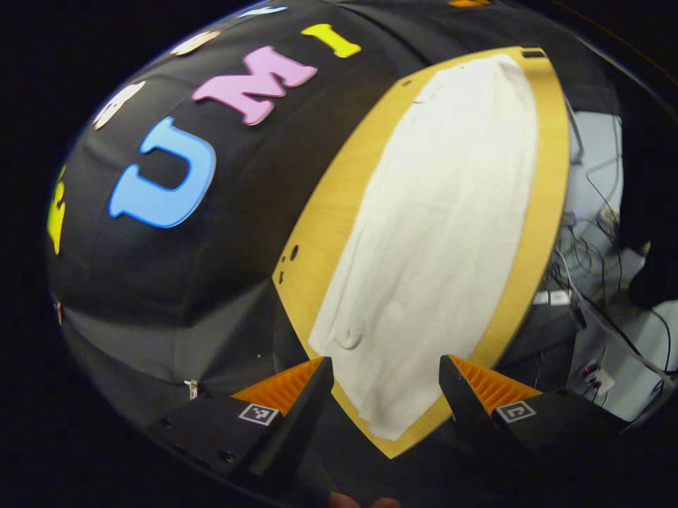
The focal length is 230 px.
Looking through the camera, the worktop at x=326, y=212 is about 663 mm away.
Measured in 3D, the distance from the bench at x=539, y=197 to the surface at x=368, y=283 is 304 mm.
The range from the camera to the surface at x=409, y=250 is 333 mm.
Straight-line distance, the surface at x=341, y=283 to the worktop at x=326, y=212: 292 mm.
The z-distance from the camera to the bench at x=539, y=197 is 171 mm.
